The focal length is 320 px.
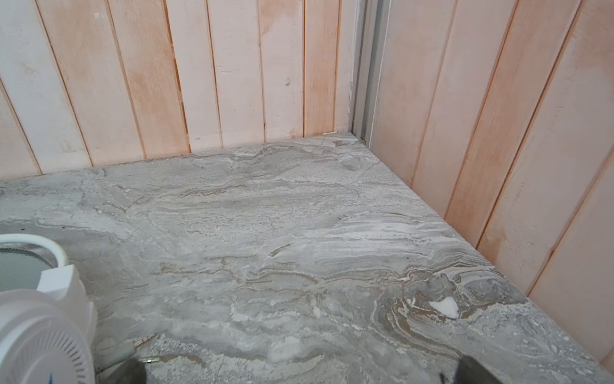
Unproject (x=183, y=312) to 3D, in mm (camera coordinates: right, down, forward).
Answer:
(-96, 87, 240)

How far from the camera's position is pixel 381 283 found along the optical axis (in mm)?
270

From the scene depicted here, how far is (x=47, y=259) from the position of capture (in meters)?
0.217

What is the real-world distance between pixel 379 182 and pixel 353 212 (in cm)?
7.0

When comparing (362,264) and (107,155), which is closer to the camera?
(362,264)

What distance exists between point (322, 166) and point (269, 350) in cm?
25.0

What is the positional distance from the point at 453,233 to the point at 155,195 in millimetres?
329

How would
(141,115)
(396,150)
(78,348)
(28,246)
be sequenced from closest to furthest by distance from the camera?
(78,348) < (28,246) < (141,115) < (396,150)

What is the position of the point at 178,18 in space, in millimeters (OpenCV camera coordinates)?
(-167, -211, 407)

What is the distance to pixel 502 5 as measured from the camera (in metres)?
0.307

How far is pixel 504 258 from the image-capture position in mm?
348

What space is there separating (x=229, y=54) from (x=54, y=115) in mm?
241

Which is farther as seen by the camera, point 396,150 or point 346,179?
point 396,150

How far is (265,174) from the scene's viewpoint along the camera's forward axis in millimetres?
406

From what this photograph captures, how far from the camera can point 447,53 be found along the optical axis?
0.373 m

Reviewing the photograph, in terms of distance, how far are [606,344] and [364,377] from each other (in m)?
0.218

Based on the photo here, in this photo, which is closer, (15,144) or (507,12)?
(507,12)

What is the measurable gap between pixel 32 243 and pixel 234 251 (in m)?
0.155

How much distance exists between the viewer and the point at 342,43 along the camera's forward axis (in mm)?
492

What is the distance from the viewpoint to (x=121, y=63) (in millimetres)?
408

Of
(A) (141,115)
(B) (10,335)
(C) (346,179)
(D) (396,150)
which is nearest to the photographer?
(B) (10,335)

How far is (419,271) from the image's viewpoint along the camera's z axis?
28.1cm

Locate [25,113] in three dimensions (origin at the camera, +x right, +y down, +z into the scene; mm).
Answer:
(-362, -94, 396)
